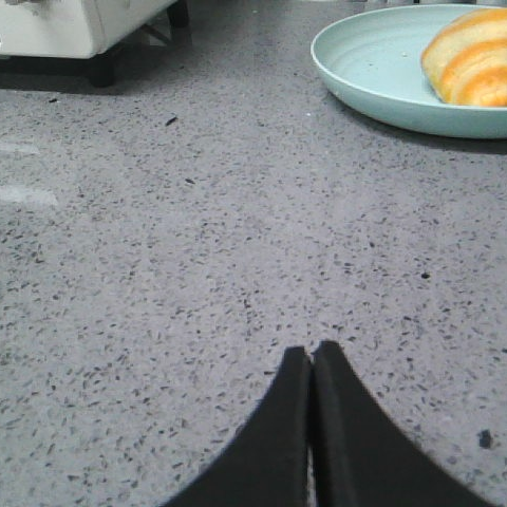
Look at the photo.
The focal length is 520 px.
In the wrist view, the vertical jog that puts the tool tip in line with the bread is 2.6 inches up.
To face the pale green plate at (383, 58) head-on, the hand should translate 2.2 inches right and 2.5 inches up.
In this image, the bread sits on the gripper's right.
